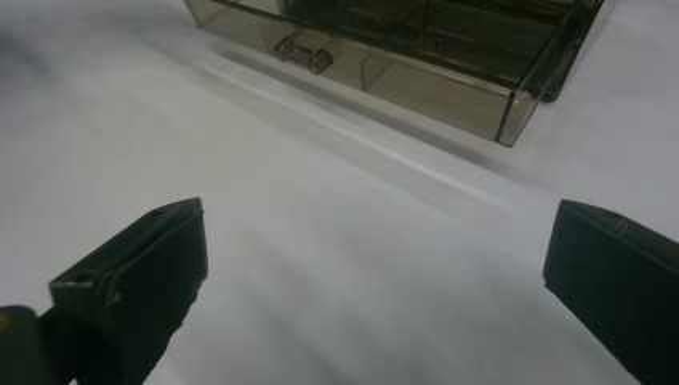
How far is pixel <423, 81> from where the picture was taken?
15.7 centimeters.
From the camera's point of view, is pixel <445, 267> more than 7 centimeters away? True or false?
True.
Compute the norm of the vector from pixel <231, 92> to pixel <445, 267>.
18.2 centimeters.
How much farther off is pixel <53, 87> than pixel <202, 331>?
12.4 centimeters.
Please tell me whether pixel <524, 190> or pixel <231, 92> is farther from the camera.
Pixel <231, 92>.
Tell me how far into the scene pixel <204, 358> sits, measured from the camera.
13.3 centimeters.
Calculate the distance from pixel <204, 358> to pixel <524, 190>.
16.1 centimeters.
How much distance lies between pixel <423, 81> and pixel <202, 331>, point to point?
14.3 centimeters.
